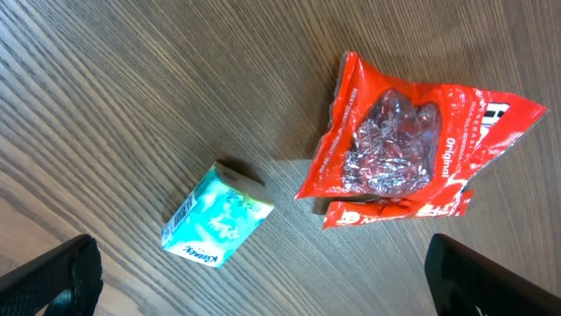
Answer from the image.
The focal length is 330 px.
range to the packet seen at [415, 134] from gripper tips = 17.2 centimetres
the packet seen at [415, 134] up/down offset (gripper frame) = down 2.7 centimetres
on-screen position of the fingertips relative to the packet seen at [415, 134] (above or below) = below
